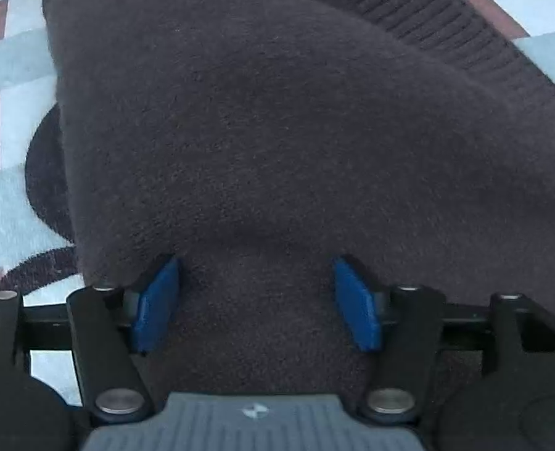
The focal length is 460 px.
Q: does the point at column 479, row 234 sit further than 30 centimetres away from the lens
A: no
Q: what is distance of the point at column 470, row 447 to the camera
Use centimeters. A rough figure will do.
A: 5 centimetres
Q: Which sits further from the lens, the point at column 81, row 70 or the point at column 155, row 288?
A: the point at column 81, row 70
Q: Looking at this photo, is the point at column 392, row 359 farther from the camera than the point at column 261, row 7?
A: no
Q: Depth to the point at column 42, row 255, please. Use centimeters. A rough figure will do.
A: 21 centimetres
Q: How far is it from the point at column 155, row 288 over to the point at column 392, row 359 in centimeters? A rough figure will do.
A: 6 centimetres
